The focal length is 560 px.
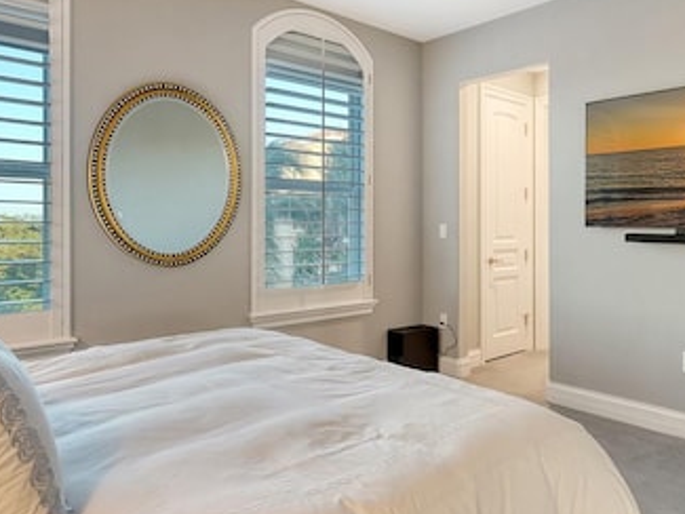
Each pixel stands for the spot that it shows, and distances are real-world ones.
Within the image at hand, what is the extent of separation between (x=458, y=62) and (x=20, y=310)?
3.27 metres

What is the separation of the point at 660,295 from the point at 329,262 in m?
2.25

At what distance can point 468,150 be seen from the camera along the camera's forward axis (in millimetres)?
4355

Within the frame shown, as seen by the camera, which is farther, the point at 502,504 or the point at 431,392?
the point at 431,392

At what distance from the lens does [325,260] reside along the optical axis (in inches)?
163

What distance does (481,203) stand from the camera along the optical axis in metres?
4.52

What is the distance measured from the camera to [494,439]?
1419mm

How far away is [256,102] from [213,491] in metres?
2.94

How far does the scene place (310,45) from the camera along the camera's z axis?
3995mm

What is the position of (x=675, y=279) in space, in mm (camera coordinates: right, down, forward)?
(1941, 134, 2987)

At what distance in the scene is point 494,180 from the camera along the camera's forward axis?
15.6ft

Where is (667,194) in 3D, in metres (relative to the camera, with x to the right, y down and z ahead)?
(1.88, -0.36, 2.95)

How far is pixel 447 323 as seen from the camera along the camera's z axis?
454cm

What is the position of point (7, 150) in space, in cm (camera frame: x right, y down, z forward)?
(-157, -52, 303)

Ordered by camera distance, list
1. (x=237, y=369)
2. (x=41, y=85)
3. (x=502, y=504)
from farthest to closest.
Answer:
(x=41, y=85)
(x=237, y=369)
(x=502, y=504)

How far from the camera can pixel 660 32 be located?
2966mm

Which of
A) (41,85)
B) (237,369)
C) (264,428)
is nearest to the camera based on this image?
(264,428)

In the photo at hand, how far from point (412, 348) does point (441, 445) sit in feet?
9.72

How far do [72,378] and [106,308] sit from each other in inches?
49.3

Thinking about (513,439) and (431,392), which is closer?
(513,439)

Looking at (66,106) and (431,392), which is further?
(66,106)

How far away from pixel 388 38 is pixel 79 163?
2.43m

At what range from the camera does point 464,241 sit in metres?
4.39
